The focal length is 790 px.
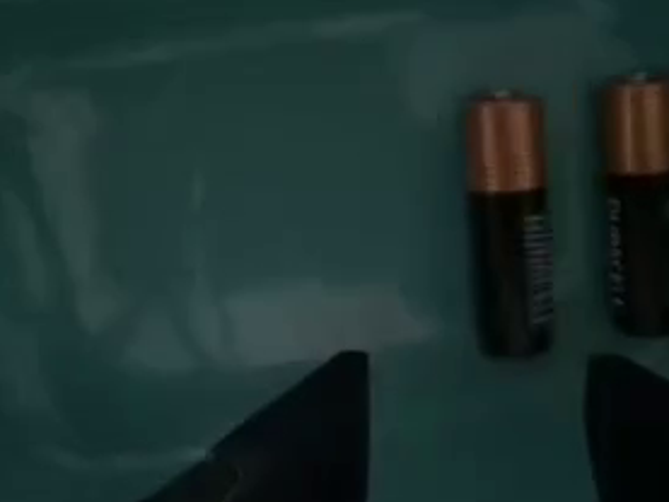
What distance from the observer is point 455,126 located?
0.491ft

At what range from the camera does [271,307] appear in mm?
158

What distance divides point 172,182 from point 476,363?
7.0 centimetres

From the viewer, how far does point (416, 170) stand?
0.152 meters

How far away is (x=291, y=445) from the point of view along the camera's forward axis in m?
0.075

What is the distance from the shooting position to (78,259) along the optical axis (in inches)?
6.12

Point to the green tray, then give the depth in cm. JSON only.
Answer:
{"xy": [109, 240], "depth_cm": 15.5}

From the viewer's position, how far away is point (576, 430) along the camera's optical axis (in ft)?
0.530

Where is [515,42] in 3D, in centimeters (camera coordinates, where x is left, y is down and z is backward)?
(-3.5, -4.0, -14.6)

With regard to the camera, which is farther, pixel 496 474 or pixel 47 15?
pixel 496 474

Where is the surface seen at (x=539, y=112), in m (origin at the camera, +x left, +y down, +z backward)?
(-0.038, -0.025, -0.141)

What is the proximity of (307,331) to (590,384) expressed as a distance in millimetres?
70

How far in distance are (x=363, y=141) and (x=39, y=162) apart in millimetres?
61

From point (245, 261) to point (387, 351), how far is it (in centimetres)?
3.4

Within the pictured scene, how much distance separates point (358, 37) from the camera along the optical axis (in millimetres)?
146

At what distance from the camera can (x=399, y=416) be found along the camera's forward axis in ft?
0.532
